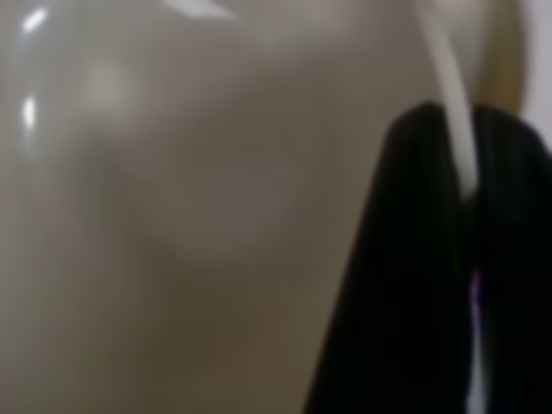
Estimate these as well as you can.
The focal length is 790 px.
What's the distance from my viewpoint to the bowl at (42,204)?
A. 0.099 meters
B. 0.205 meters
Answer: B. 0.205 meters
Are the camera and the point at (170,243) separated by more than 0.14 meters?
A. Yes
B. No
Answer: A. Yes
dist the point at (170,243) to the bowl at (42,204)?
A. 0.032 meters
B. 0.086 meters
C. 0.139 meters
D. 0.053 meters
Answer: A. 0.032 meters
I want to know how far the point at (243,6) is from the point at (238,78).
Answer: 0.017 meters.
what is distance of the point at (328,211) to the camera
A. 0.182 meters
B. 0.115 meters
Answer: A. 0.182 meters
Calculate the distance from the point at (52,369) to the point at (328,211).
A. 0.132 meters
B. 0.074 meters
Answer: B. 0.074 meters
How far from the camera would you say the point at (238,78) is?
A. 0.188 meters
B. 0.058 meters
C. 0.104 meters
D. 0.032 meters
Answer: A. 0.188 meters
